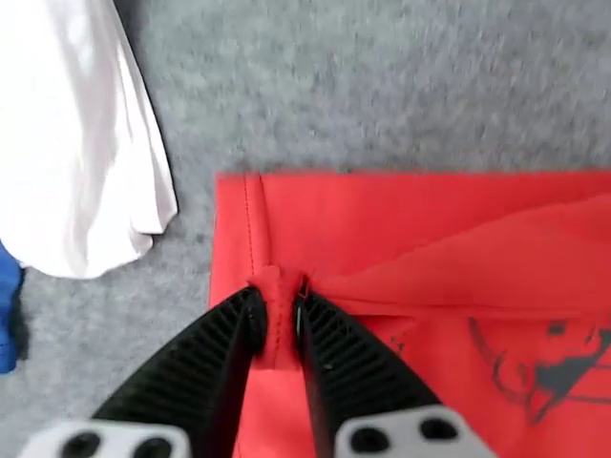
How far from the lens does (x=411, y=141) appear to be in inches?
7.34

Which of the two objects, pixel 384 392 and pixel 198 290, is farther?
pixel 198 290

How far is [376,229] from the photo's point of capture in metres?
0.184

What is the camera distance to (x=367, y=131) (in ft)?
0.608

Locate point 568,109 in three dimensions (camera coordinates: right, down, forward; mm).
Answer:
(116, -49, 184)

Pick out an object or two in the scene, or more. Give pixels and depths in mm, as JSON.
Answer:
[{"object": "white shirt", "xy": [76, 143], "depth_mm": 176}]

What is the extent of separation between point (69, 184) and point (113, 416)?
0.424 feet

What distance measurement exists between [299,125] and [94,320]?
0.427ft

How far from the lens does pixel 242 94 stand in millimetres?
181

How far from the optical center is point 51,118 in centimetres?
16.9

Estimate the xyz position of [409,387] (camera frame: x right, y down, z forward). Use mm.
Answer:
(23, 33, 87)

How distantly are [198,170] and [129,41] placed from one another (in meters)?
0.058

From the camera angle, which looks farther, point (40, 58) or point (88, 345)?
point (88, 345)

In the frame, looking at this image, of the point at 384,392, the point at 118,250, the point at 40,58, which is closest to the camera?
the point at 384,392

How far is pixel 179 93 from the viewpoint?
18.1 centimetres

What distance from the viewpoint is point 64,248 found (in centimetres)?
19.4

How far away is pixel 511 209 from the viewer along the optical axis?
0.182 meters

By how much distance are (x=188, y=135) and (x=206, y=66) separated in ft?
0.095
